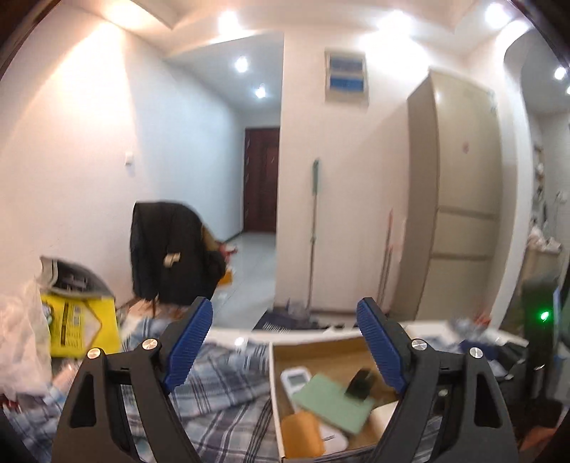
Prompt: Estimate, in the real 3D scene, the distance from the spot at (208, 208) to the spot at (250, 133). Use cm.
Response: 198.3 centimetres

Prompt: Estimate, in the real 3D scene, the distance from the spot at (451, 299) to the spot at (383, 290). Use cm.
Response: 47.1 centimetres

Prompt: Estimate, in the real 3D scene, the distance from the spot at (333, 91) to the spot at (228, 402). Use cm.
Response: 173.1 centimetres

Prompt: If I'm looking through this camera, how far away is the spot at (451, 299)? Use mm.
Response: 992 millimetres

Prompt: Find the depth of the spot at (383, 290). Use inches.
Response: 51.3 inches

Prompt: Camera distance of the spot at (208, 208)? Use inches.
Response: 117.8 inches

